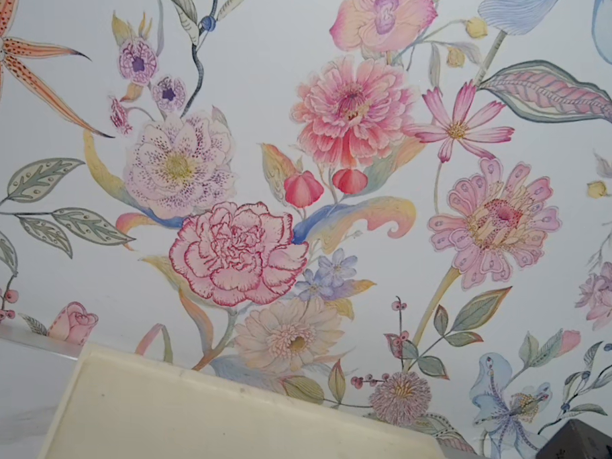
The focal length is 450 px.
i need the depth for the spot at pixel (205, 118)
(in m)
0.466 m

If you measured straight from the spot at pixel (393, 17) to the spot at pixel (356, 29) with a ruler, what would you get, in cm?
3.5 cm

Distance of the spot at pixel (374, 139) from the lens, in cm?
50.7 cm

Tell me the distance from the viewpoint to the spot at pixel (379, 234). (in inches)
21.6 in

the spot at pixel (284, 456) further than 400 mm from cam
no

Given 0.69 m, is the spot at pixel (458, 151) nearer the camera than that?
yes

